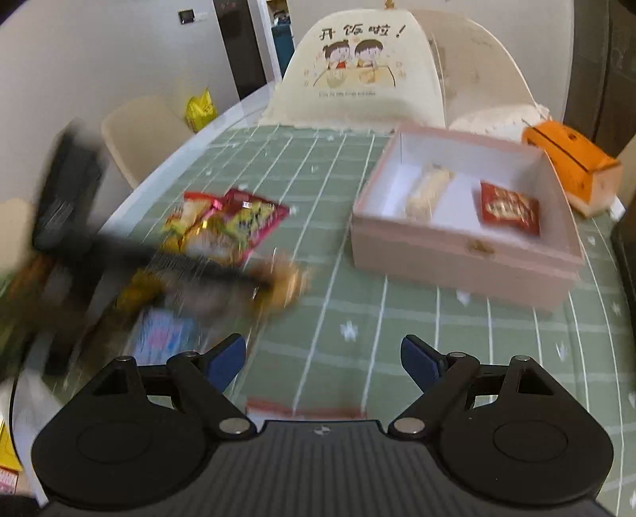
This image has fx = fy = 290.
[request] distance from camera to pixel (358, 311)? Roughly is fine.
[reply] Approx. 24 cm
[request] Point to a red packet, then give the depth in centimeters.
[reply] (509, 208), 27 cm
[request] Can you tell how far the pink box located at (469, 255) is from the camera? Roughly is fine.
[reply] Approx. 20 cm
